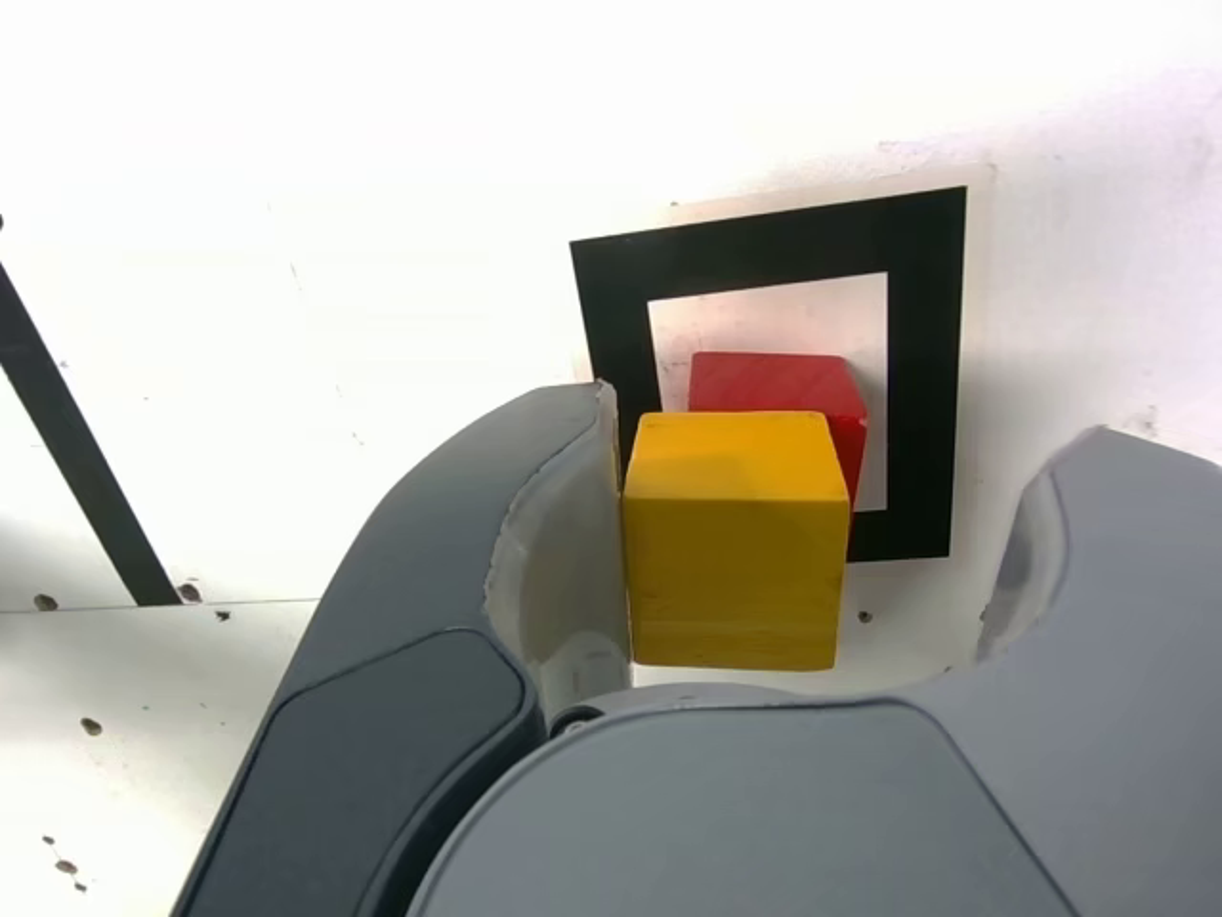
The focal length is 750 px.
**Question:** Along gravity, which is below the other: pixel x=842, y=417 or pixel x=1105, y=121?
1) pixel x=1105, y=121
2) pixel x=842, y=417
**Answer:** 1

